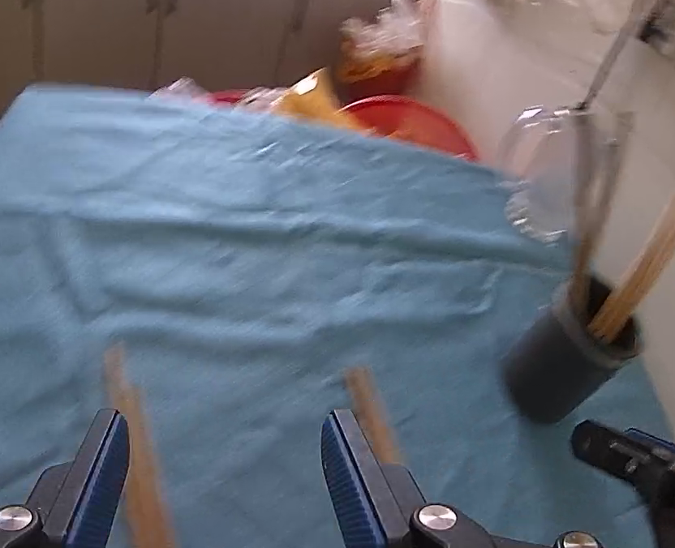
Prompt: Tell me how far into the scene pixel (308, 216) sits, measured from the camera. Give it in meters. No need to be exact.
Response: About 0.46 m from the camera.

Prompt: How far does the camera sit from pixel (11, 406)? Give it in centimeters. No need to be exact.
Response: It's roughly 23 cm from the lens.

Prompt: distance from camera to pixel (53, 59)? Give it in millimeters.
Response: About 1224 mm.

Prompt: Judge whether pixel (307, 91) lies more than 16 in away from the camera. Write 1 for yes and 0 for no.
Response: 1

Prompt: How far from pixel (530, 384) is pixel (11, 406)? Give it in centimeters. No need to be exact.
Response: They're about 36 cm apart.

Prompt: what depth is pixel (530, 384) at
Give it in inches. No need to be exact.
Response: 14 in from the camera.

